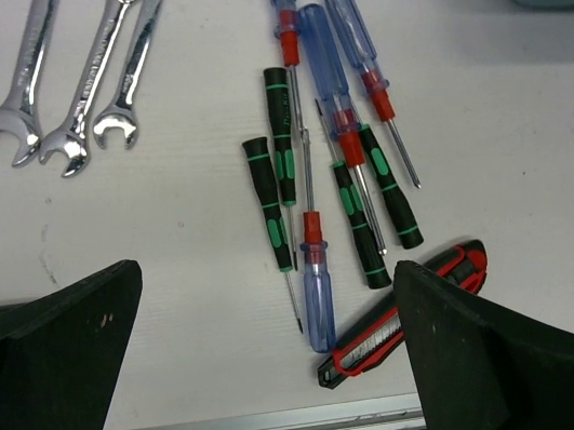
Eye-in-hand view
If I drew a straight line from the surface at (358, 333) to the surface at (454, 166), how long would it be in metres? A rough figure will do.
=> 0.15 metres
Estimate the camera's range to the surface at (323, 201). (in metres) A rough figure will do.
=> 0.32 metres
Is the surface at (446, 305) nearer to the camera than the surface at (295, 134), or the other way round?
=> the surface at (446, 305)
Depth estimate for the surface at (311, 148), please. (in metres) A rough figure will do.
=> 0.32 metres
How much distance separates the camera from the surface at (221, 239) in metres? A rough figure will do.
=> 0.31 metres
